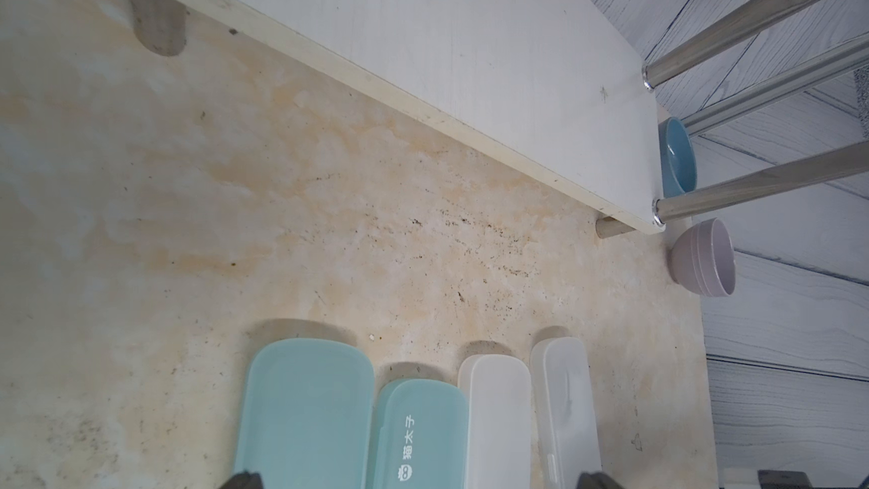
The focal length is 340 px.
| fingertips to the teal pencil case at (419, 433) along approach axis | 9.9 cm. |
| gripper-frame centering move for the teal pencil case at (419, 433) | Right 0.7 cm and down 9.3 cm. |
